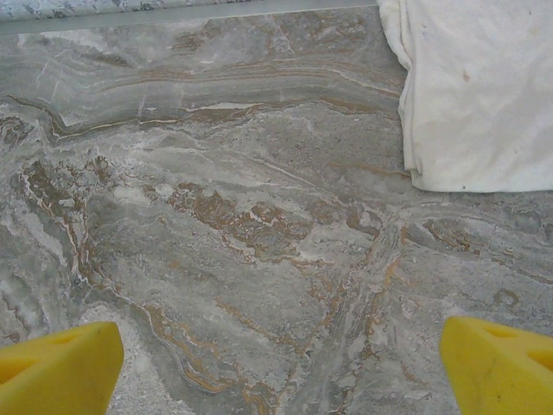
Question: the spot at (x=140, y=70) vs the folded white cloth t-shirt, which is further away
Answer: The spot at (x=140, y=70)

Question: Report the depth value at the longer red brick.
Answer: I can't answer that: there isn't a longer red brick in the photo.

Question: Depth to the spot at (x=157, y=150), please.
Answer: 30.2 centimetres

